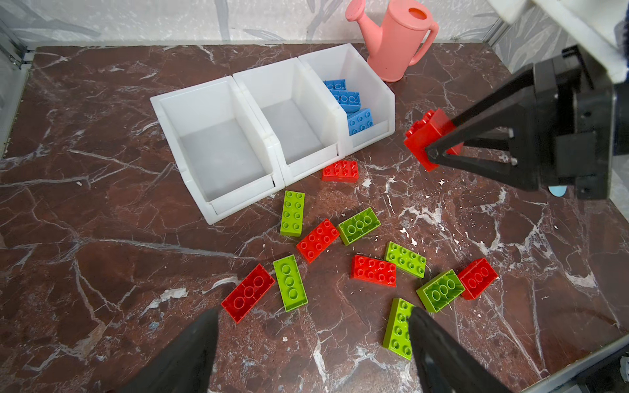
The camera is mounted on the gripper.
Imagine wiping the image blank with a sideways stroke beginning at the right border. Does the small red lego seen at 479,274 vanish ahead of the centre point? yes
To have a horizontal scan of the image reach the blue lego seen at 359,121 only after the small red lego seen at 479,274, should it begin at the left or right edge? right
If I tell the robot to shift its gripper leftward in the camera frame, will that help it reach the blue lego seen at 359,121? no
